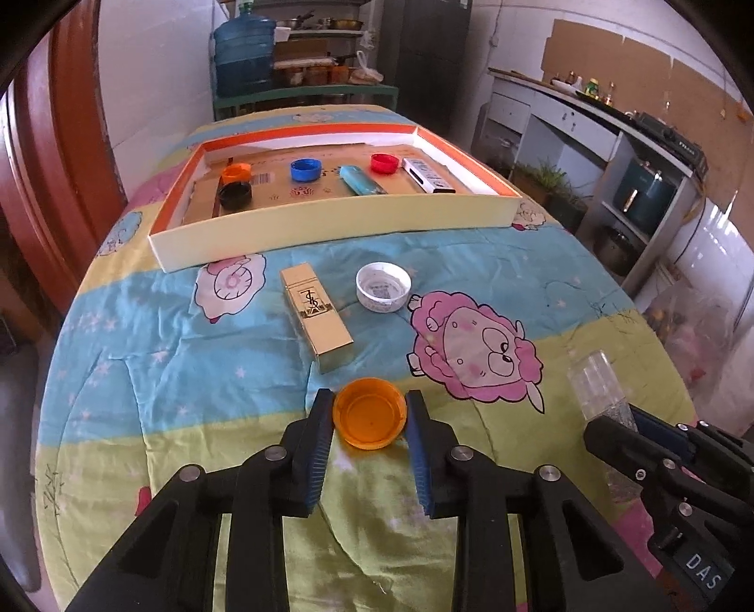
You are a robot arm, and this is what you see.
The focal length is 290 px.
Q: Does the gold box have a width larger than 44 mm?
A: no
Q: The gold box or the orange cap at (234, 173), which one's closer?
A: the gold box
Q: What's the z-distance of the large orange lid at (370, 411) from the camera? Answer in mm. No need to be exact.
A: 117 mm
